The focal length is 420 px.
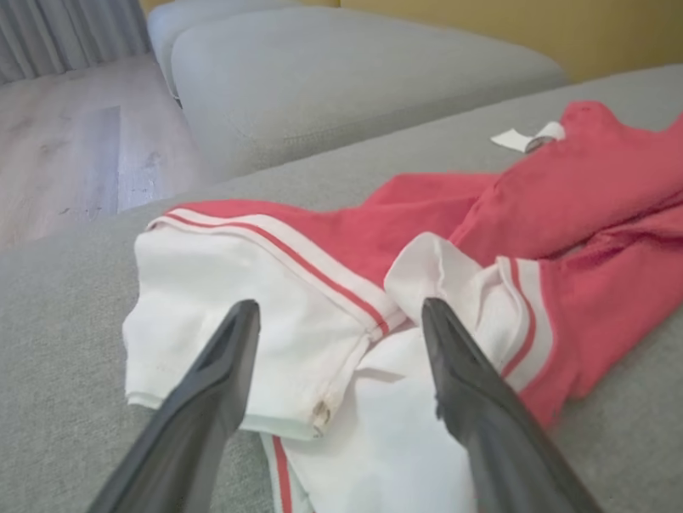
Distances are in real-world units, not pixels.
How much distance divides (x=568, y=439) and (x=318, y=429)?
8.3 cm

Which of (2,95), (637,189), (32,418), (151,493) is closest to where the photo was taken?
(151,493)

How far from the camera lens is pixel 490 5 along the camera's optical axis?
33.54 inches

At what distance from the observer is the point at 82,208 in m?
1.18

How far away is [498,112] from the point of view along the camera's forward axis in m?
0.39

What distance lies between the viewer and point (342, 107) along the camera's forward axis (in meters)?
0.57

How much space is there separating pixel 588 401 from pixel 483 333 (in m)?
0.05

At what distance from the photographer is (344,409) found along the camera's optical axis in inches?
5.27

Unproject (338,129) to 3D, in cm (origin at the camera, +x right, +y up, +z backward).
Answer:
(-0.4, 16.4, -55.0)

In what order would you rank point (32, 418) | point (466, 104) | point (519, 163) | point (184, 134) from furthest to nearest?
point (184, 134), point (466, 104), point (519, 163), point (32, 418)

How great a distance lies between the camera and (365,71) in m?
0.64

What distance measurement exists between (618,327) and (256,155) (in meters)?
0.47

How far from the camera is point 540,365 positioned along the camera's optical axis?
0.13 metres

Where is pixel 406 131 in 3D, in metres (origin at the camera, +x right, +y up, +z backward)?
(0.058, 0.110, -0.375)

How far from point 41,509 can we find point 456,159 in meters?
0.31

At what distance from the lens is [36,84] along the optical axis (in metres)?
2.67

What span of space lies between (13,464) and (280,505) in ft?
0.36

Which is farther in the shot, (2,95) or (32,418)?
(2,95)

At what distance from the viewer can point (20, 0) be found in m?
2.64

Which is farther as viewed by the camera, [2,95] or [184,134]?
[2,95]

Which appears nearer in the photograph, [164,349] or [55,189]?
[164,349]

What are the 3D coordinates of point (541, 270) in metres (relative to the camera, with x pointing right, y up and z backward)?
(0.083, -0.006, -0.173)

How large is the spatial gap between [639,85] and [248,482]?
513 mm
